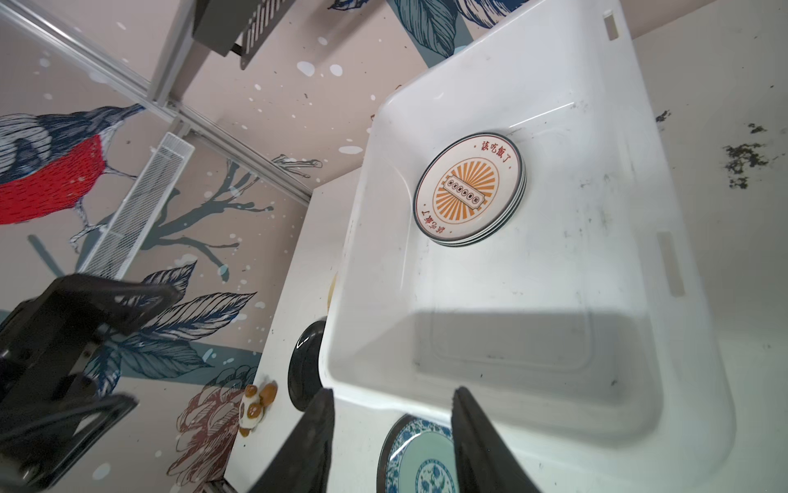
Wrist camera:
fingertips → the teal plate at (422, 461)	325 millimetres
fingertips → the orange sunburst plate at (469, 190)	379 millimetres
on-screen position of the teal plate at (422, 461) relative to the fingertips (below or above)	below
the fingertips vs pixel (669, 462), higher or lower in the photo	higher
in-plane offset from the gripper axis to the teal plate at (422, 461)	right: 39 millimetres and down: 295 millimetres
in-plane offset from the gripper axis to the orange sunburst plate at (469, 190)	right: 124 millimetres and down: 39 millimetres
